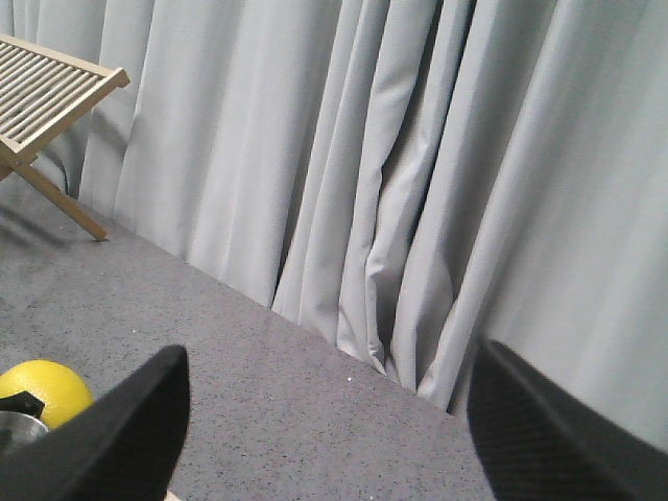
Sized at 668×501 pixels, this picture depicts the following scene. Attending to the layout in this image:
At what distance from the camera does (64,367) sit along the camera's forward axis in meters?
0.41

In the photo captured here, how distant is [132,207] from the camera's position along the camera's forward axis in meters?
0.91

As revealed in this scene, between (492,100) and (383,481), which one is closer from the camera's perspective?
(383,481)

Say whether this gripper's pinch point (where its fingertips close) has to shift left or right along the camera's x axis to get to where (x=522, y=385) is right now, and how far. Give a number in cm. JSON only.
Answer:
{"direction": "right", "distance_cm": 3.2}

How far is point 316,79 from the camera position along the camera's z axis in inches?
27.41

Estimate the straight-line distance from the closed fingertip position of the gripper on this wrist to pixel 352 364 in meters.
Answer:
0.57

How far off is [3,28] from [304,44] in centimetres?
73.0

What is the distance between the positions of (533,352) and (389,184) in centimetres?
25.3

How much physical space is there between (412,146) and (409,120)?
37 mm

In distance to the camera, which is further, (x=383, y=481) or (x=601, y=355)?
(x=601, y=355)

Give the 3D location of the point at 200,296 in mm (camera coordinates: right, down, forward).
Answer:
(-199, 84, 745)

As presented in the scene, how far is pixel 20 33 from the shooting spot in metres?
1.02

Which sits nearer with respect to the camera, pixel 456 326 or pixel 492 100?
pixel 492 100

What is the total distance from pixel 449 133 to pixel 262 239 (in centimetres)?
32.1

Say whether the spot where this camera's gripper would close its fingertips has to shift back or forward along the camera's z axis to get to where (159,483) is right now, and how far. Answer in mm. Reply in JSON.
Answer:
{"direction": "back", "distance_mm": 25}

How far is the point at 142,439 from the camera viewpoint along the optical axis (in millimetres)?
84

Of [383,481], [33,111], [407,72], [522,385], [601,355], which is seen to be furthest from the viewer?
[33,111]

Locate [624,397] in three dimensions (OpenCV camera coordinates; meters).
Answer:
(0.288, 0.158, 0.517)

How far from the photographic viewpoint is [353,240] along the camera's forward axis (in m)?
0.65

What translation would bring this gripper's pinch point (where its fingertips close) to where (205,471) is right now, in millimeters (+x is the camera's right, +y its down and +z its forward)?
(-116, 169, 329)

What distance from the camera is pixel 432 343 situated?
2.072 feet

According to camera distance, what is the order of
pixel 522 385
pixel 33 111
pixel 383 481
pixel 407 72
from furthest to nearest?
pixel 33 111
pixel 407 72
pixel 383 481
pixel 522 385

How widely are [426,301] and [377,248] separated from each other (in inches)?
3.34

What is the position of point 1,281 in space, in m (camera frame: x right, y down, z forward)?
(-0.429, 0.053, 0.658)

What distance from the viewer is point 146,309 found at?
67.8cm

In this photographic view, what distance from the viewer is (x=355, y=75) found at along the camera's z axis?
613 mm

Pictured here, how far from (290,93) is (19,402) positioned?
1.626 feet
